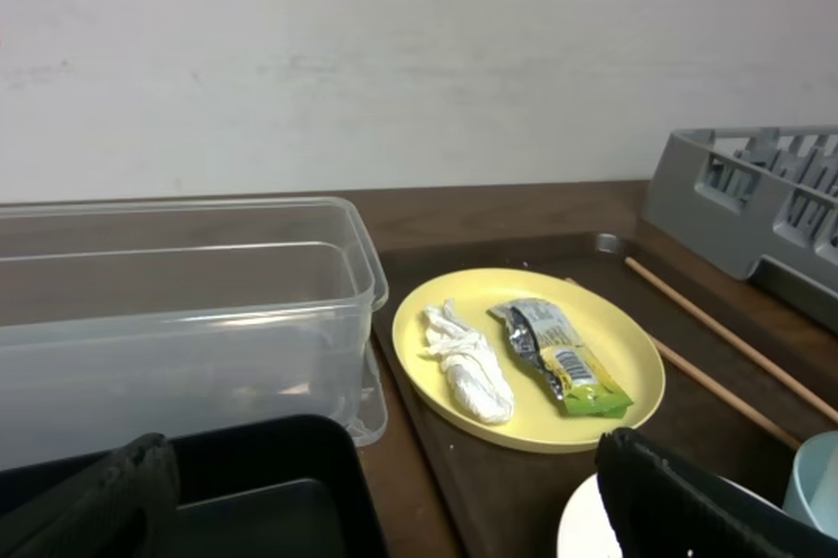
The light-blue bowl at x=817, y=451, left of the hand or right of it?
right
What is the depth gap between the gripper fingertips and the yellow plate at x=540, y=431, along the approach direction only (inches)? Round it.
about 6 inches
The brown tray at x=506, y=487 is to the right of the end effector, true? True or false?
true
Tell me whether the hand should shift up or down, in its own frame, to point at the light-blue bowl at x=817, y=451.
down
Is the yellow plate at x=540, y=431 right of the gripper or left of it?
right
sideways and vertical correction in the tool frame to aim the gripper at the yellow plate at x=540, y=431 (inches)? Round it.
4 inches right, then 6 inches down
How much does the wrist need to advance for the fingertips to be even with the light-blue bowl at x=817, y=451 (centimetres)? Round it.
about 12 centimetres
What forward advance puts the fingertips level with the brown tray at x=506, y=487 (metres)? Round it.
about 0.13 metres
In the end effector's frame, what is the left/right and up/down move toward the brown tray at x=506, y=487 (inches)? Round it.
3 inches right, then 6 inches down
